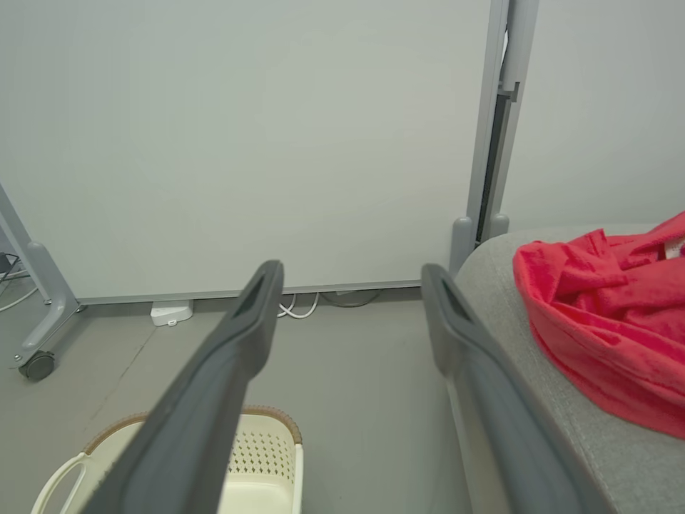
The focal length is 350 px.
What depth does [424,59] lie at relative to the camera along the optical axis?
0.569 m

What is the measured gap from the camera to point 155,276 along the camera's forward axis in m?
0.817

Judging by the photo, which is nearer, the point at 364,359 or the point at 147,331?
the point at 364,359

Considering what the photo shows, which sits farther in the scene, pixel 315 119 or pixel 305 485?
pixel 315 119

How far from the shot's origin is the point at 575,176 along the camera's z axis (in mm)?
672

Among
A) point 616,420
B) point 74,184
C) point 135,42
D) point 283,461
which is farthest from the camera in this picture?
point 74,184

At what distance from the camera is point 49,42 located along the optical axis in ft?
1.834

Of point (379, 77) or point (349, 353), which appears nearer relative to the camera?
point (379, 77)

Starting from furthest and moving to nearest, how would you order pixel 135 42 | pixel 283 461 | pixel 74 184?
pixel 74 184, pixel 135 42, pixel 283 461

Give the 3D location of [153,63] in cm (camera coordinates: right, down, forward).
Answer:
(-31.6, -32.4, 57.8)

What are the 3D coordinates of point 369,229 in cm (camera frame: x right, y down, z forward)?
(5.7, -6.0, 74.6)

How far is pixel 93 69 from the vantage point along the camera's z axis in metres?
0.582

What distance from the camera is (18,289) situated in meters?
1.048

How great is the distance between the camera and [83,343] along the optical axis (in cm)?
83.4

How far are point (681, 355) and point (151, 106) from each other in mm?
766

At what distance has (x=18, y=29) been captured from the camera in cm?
54.9

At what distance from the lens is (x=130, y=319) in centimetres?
90.1

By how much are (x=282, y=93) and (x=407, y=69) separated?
21.8 centimetres

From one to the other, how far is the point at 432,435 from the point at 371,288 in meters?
0.349

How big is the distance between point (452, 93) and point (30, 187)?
84.4cm

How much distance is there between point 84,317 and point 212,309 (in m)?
0.344

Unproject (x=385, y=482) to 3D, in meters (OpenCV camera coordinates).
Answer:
(0.067, 0.349, 0.531)

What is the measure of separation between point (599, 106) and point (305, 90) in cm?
53.0
